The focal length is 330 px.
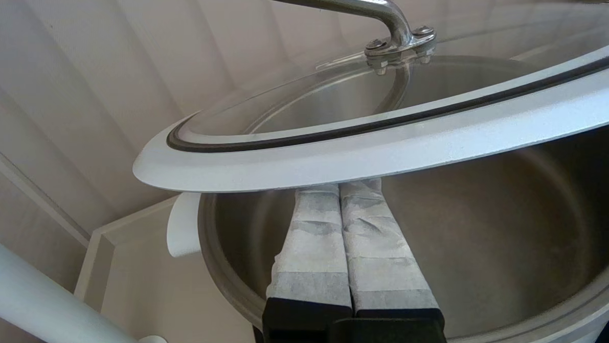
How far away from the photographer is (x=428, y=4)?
439mm

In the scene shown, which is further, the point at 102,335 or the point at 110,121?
the point at 110,121

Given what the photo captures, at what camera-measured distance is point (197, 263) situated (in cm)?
40.7

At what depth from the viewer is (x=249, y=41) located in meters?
0.394

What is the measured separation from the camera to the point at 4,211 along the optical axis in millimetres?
387

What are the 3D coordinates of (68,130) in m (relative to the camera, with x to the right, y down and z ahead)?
(-0.276, -0.048, 0.389)

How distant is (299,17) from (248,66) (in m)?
0.084

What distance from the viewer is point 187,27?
14.38 inches

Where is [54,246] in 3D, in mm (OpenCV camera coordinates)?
(-326, 98, 433)

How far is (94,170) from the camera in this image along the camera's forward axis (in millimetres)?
425

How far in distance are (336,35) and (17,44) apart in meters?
0.342

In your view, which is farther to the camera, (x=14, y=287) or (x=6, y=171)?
(x=6, y=171)

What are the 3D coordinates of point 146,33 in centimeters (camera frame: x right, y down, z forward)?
(-16.9, -14.8, 35.7)

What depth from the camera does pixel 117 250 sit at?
459 millimetres

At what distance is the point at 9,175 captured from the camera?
0.394 m

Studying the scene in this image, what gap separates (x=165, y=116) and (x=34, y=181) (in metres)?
0.181

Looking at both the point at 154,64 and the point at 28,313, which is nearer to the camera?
the point at 28,313

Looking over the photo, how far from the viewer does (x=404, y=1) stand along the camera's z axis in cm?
43.3

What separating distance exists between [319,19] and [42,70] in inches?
12.17

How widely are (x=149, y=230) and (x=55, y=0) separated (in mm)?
283

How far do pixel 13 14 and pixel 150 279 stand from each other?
0.309m

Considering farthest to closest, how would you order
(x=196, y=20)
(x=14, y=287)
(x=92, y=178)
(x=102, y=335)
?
(x=92, y=178) > (x=196, y=20) > (x=102, y=335) > (x=14, y=287)

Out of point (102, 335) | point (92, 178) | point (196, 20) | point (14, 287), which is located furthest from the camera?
point (92, 178)
